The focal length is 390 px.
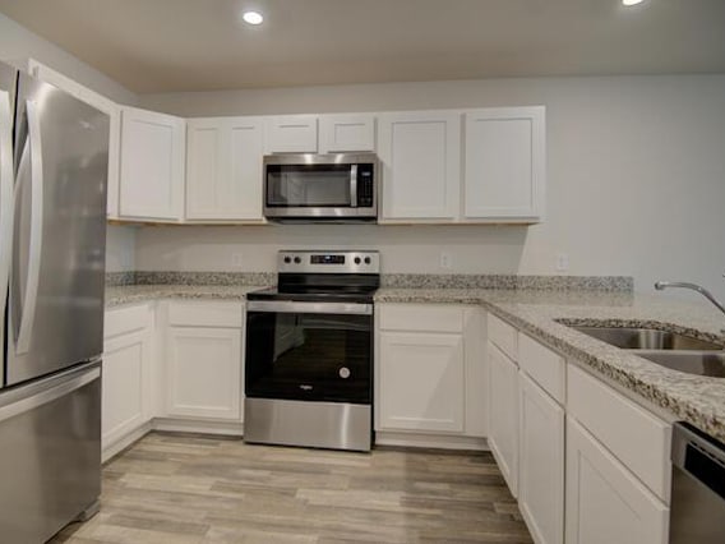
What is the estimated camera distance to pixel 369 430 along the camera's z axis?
229 cm

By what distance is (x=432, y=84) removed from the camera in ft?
9.39

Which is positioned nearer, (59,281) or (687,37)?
(59,281)

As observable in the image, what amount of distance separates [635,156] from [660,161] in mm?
176

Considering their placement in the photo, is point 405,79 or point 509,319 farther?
point 405,79

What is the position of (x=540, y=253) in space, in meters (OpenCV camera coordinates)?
(1.29, -0.13, 2.81)

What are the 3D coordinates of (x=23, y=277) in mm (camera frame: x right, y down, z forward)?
(-1134, 19, 1308)

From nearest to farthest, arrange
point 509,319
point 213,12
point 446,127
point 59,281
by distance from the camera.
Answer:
point 59,281
point 509,319
point 213,12
point 446,127

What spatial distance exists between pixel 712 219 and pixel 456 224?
1817 millimetres

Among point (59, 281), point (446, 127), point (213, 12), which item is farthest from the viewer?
point (446, 127)

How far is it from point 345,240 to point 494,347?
4.43ft

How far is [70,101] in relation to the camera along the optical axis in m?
1.49

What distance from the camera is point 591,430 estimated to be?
3.38 feet

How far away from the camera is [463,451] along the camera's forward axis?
232cm

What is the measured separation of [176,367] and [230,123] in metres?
1.66

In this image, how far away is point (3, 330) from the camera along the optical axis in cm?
126

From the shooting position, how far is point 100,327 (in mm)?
1693

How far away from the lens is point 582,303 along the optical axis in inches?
81.9

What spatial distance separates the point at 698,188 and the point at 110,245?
4217mm

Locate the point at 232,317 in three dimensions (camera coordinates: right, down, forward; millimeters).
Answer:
(-804, 282, 2420)

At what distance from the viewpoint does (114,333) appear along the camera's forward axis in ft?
6.84

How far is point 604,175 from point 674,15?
981 mm

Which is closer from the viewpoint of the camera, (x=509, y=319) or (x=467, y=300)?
(x=509, y=319)
